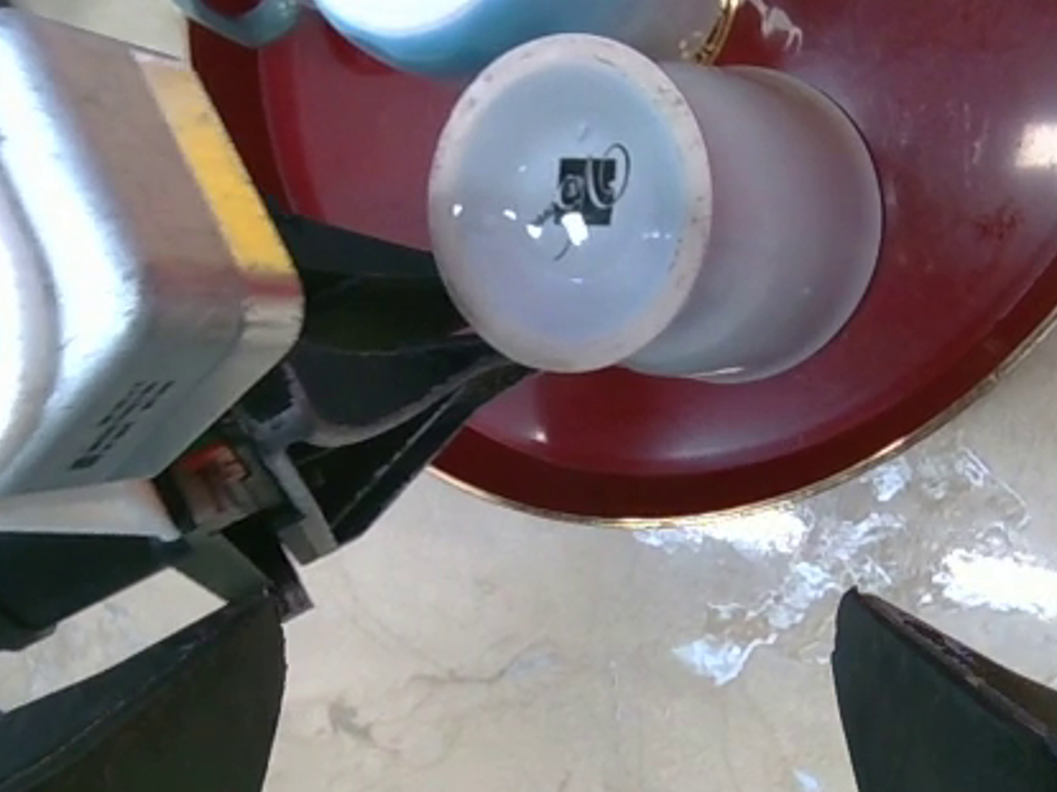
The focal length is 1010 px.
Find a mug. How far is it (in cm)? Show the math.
Position in the image: (654, 218)
Edge pixels: (645, 372), (665, 63)
Span in the image = √((665 − 645)² + (372 − 63)²) = 310 px
Actual span ≈ 6.3 cm
Distance = focal length × actual span ÷ span in the image = 1010 × 6.3 ÷ 310 = 20.5 cm
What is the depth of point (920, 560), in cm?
28.1
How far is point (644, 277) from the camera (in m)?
0.194
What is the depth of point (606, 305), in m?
0.199
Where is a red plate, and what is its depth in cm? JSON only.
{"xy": [1017, 57], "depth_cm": 24.3}
